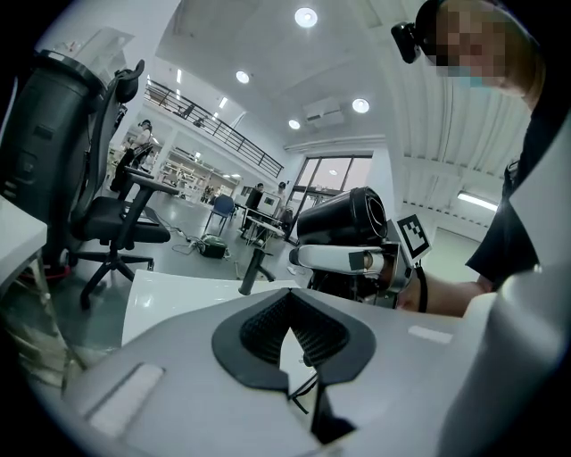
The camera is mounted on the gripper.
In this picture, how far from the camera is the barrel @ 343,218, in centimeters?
14.1
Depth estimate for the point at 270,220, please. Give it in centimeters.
307.2
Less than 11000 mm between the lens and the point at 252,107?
Yes.
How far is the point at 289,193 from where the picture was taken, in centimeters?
637.6
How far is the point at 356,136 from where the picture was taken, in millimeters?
4117
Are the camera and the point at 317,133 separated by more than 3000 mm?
Yes.
